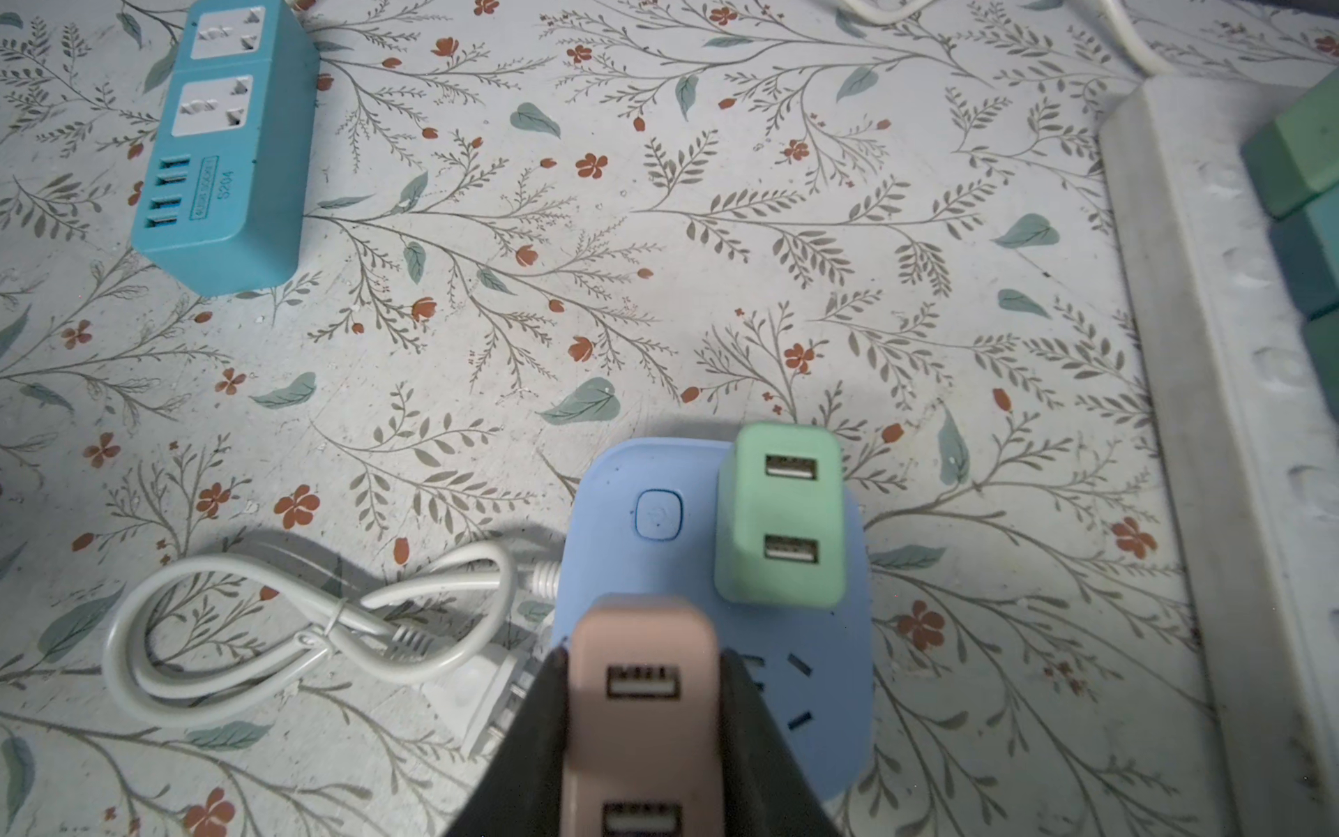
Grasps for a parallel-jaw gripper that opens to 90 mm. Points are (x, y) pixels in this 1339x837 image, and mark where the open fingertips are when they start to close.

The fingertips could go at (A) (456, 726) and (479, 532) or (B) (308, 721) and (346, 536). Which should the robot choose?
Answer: B

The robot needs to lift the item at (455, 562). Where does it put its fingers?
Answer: [[315, 711], [341, 541]]

